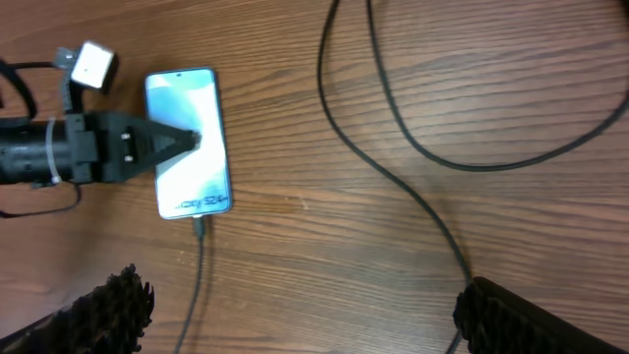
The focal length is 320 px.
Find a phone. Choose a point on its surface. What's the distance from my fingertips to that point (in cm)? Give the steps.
Where the fingertips would meet: pixel (311, 292), depth ~ 9.5 cm
Phone: pixel (193, 190), depth ~ 35.4 cm
Ahead = object depth - fingertip depth = 35.4 - 9.5 = 25.9 cm
Right of the fingertips ~ -13.1 cm
Down from the fingertips ~ -1.8 cm
Straight-line distance = sqrt(ahead**2 + right**2 + down**2) = sqrt(25.9**2 + (-13.1)**2 + (-1.8)**2) = 29.1 cm
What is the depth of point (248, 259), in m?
0.350
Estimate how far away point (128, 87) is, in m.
0.399
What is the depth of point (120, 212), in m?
0.412
